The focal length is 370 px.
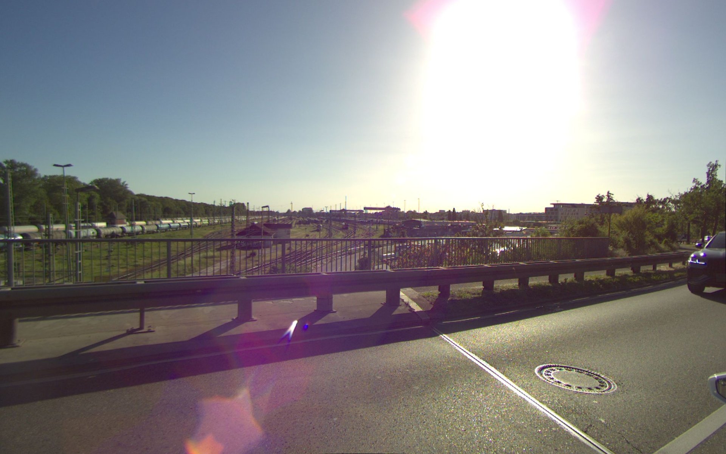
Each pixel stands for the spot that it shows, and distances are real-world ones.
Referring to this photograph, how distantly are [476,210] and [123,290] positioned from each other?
19.1 meters

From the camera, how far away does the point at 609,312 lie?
699cm

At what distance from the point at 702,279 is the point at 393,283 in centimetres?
945

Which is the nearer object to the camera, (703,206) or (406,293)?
(406,293)

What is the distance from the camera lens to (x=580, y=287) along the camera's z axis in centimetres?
932

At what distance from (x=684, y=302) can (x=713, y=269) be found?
295 centimetres

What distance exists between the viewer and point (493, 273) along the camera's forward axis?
803 centimetres

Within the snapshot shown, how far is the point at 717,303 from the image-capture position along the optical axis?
799cm

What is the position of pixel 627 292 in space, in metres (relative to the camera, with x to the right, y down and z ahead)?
(6.47, 1.49, 9.21)

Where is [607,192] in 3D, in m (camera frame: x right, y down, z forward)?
(31.70, -4.68, 48.78)

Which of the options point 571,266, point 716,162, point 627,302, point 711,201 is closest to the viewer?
point 627,302

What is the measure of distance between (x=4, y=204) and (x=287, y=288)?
59.6 m

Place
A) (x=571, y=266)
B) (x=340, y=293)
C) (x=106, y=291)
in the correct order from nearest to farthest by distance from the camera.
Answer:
(x=106, y=291), (x=340, y=293), (x=571, y=266)

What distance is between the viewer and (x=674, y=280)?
11.5m

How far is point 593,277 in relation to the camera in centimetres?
999

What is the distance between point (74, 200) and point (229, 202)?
36777 millimetres

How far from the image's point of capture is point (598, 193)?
160ft

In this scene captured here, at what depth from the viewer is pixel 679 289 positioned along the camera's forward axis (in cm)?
982

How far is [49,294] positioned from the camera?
4266 millimetres

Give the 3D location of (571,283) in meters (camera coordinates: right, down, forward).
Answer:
(5.19, 1.31, 9.40)

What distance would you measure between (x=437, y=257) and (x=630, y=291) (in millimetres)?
5914

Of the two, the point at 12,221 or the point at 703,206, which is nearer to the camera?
the point at 703,206

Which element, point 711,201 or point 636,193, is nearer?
point 711,201
